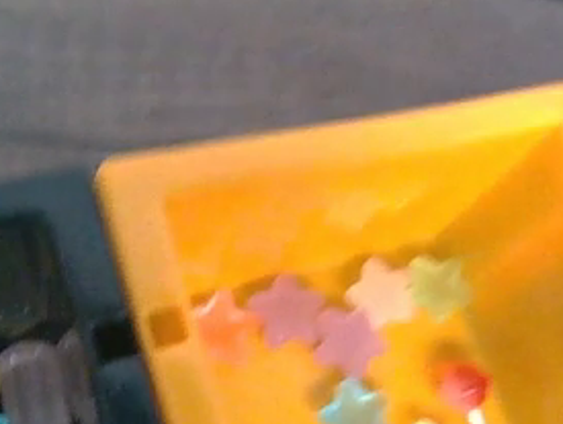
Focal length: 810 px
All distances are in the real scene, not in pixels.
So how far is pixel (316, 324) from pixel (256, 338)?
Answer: 18 mm
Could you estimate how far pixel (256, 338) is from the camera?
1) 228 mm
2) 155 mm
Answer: 1
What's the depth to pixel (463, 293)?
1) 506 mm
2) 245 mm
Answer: 2
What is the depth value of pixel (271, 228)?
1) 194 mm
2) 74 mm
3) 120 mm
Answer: 1
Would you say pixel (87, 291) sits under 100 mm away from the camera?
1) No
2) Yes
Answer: 1
